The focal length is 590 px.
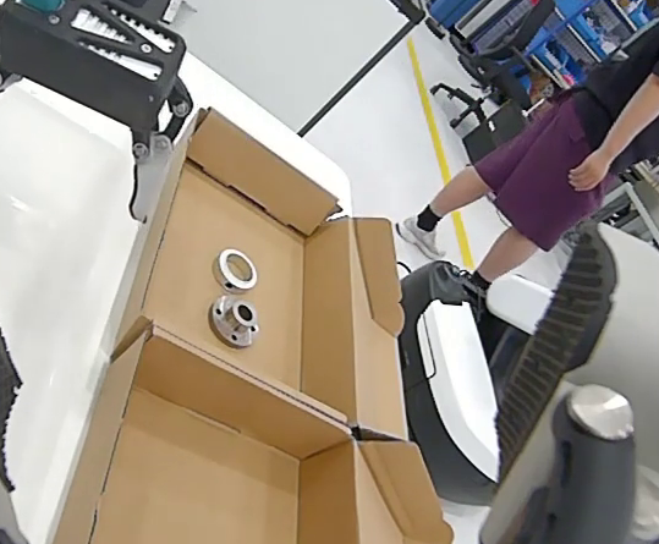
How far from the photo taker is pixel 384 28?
1.074 meters

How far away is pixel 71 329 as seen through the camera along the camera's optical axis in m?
0.463

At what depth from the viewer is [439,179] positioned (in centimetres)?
361.1

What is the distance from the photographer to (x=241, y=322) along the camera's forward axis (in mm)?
580

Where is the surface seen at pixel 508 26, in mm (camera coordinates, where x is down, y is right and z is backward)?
(-1973, 1390, -4694)

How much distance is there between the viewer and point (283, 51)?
3.600 feet

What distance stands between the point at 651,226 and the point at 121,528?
14.337 ft

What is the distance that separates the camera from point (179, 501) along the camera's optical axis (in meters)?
0.450

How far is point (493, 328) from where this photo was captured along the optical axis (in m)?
1.903

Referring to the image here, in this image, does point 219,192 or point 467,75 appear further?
point 467,75

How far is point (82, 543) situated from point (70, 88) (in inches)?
9.81

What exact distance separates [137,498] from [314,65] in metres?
0.895

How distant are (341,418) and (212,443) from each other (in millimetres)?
115

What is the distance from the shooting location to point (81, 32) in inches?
8.51

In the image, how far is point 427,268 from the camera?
6.412 ft

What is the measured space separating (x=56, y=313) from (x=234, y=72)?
0.782 metres

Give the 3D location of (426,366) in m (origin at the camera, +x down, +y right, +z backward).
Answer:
(0.269, 0.258, -1.727)

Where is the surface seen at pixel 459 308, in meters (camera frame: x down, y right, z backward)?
(0.113, 0.385, -1.882)

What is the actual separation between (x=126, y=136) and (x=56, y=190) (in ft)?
0.432
